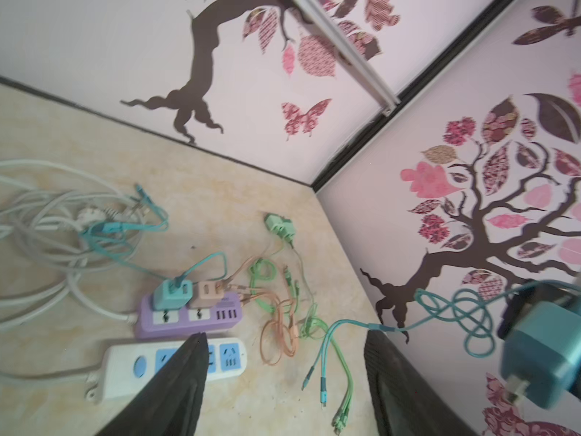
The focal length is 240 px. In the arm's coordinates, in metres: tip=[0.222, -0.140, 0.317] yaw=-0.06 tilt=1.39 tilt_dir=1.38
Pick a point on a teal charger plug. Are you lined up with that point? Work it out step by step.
Teal charger plug: at (548, 344)
Where the gripper would land if lowered straight down: below the image
Error right in the image: about 0.150 m
Error up in the image: about 0.019 m
Image right, in the arm's axes = (cos(yaw), sin(yaw)) = (cos(-0.06), sin(-0.06)) = (0.998, -0.060)
Image up, in the arm's axes = (-sin(yaw), cos(yaw)) = (0.060, 0.998)
Move = error right * image right + error up * image up = 0.150 * (0.998, -0.060) + 0.019 * (0.060, 0.998) = (0.151, 0.010) m
Target = tip + move = (0.222, -0.140) + (0.151, 0.010) = (0.373, -0.130) m
Length of the move = sqrt(0.151^2 + 0.010^2) = 0.151 m
Lined up (within 0.02 m)? 0.151 >= 0.02, so no
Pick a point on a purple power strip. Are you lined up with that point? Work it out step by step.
Purple power strip: at (185, 321)
Where the gripper would land if lowered straight down: below the image
Error right in the image: about 0.036 m
Error up in the image: about 0.137 m
Image right, in the arm's axes = (cos(yaw), sin(yaw)) = (cos(-0.06), sin(-0.06)) = (0.998, -0.060)
Image up, in the arm's axes = (-sin(yaw), cos(yaw)) = (0.060, 0.998)
Move = error right * image right + error up * image up = 0.036 * (0.998, -0.060) + 0.137 * (0.060, 0.998) = (0.044, 0.135) m
Target = tip + move = (0.222, -0.140) + (0.044, 0.135) = (0.266, -0.005) m
Length of the move = sqrt(0.044^2 + 0.135^2) = 0.142 m
Lined up (within 0.02 m)? 0.142 >= 0.02, so no
